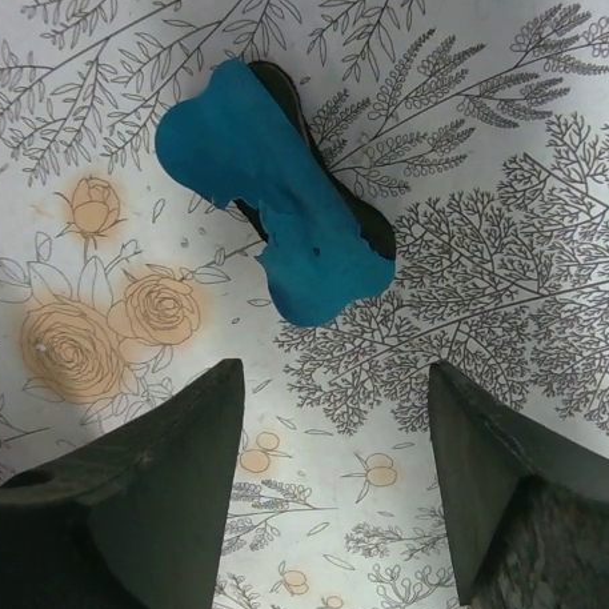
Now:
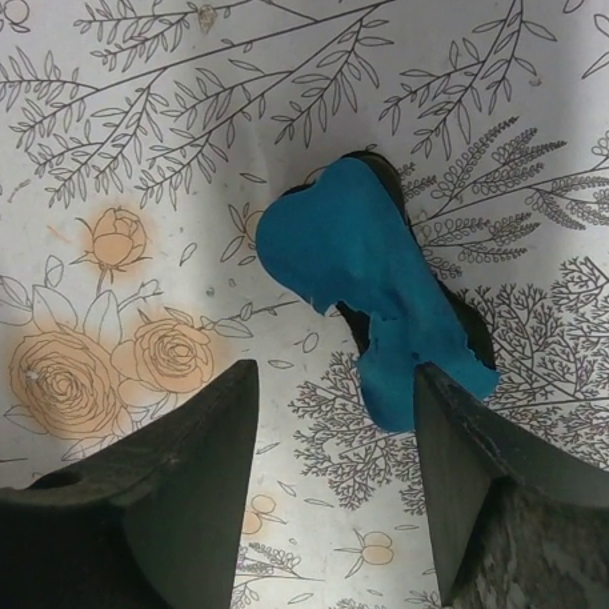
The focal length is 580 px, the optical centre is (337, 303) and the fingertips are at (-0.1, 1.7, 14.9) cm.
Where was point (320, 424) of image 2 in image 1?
[305, 356]
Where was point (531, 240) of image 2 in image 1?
[469, 145]
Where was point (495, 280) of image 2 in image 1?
[442, 190]
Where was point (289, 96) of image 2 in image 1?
[223, 45]
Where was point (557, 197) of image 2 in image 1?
[486, 100]
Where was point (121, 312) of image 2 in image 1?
[109, 275]
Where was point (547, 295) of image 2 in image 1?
[494, 196]
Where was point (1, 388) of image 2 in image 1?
[16, 364]
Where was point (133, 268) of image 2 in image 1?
[113, 232]
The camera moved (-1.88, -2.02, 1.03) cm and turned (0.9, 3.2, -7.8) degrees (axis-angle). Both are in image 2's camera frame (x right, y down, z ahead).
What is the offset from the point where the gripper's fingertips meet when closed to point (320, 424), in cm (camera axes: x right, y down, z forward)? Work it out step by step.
Same point in image 1: (305, 356)
Lens distortion: small
Corrected for the turn = (305, 356) rotated by (-0.9, -3.2, 7.8) degrees = (265, 358)
Shift in y = 358 - 424 = -66 px
Pixels from centre = 358 - 303 = 55 px
Depth = (focal length * move down - pixels from centre * move ahead) / shift = (580 * (-2.02) - 55 * 1.03) / (-66) = (-1171.6 - 56.65) / (-66) = -1228.25 / (-66) = 18.6 cm
Right of the camera = (x - centre x) * depth / focal length = (320 - 337) * 18.6 / 580 = -0.5 cm
Down from the camera = (y - centre y) * depth / focal length = (424 - 303) * 18.6 / 580 = 3.9 cm
From the fingertips = (right, down, depth) - fingertips = (-0.5, 3.9, 18.6) - (-0.1, 1.7, 14.9) = (-0.4, 2.2, 3.7) cm
Between the fingers? no
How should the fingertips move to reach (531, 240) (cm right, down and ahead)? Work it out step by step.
Same point in image 1: (469, 145)
Lens distortion: small
Corrected for the turn = (469, 145) rotated by (-0.9, -3.2, 7.8) degrees = (454, 173)
Shift in x = 454 - 531 = -77 px
Pixels from centre = 454 - 337 = 117 px
Depth = (focal length * move right - pixels from centre * move ahead) / shift = (580 * (-1.88) - 117 * 1.03) / (-77) = (-1090.4 - 120.51) / (-77) = -1210.91 / (-77) = 15.7 cm
Right of the camera = (x - centre x) * depth / focal length = (531 - 337) * 15.7 / 580 = 5.3 cm
Down from the camera = (y - centre y) * depth / focal length = (240 - 303) * 15.7 / 580 = -1.7 cm
From the fingertips = (right, down, depth) - fingertips = (5.3, -1.7, 15.7) - (-0.1, 1.7, 14.9) = (5.4, -3.4, 0.8) cm
Between the fingers? no
